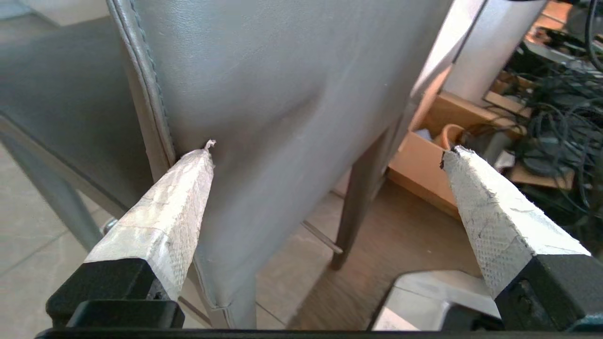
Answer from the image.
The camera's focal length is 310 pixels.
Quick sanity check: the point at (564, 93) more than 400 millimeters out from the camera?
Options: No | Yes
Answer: Yes
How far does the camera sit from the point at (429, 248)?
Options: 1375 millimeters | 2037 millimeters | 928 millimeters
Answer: 928 millimeters
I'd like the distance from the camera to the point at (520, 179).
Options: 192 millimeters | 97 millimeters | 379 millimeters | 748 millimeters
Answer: 748 millimeters
